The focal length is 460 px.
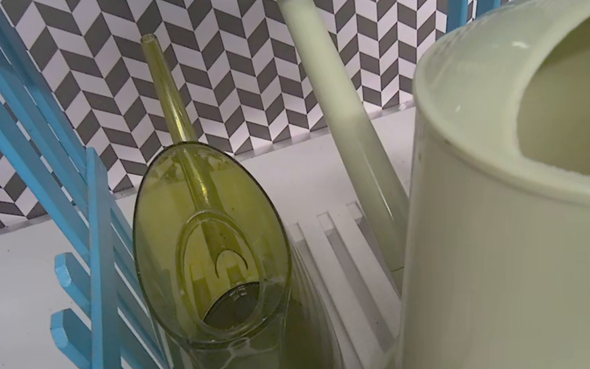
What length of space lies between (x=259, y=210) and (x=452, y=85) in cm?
13.6

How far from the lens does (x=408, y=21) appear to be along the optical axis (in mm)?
554

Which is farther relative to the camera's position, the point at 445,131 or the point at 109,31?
the point at 109,31

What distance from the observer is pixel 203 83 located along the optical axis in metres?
0.532

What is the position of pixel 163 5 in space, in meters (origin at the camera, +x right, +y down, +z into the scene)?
(-0.127, -0.161, 0.479)

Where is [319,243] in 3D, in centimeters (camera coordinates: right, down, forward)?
(2.6, 5.6, 43.8)

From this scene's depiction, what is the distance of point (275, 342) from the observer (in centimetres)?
21.1

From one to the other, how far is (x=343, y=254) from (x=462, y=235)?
28.3cm

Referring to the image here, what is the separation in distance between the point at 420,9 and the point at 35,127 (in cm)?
45.0

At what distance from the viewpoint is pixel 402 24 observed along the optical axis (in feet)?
1.818

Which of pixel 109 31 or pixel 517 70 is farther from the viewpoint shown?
pixel 109 31

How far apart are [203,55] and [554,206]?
0.451 metres

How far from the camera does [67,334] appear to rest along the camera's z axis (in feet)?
0.640

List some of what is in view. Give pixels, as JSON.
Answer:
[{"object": "olive can", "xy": [225, 267]}]

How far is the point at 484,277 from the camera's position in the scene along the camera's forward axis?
146 millimetres

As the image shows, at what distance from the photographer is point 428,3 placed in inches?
21.70

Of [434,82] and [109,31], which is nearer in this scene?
[434,82]

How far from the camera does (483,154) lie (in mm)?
125
